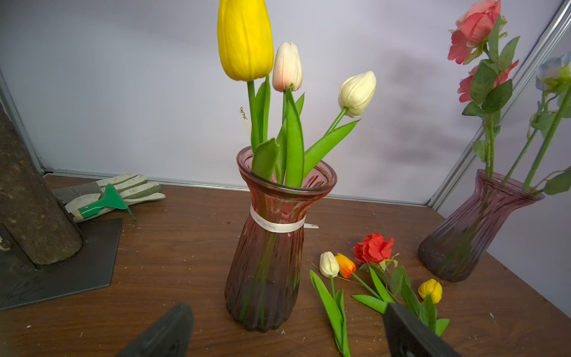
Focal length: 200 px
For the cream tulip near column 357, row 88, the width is 1.3 inches.
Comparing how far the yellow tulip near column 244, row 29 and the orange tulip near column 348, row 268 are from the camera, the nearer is the yellow tulip.
